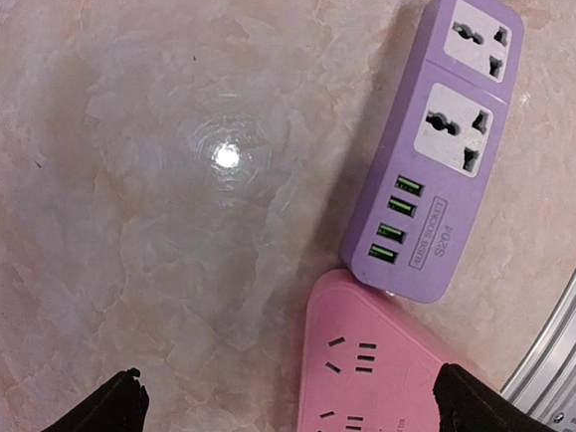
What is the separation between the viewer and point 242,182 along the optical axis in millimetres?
175

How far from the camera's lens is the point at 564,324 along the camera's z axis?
0.183 meters

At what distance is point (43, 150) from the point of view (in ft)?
0.568

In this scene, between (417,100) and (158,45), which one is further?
(158,45)

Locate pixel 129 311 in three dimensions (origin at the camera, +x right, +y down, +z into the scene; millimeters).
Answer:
(-90, 54, 182)

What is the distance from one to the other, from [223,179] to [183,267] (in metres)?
0.051

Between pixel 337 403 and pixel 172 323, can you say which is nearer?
pixel 337 403

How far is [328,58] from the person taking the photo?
169 mm

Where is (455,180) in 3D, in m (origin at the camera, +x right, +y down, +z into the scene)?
(0.074, -0.016, 0.144)

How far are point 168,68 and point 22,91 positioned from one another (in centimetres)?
10.5

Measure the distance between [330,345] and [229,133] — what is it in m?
0.113

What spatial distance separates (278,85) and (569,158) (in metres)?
0.187

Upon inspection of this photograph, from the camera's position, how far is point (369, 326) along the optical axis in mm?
147

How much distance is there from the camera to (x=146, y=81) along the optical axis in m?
0.170

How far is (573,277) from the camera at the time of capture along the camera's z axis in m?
0.180

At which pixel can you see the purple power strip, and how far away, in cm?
[442, 148], 14.3 cm

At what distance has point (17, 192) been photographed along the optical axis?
0.577 ft

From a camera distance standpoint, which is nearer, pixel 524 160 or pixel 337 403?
pixel 337 403

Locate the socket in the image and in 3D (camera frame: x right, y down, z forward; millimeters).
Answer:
[383, 376], at (44, 74, 148)
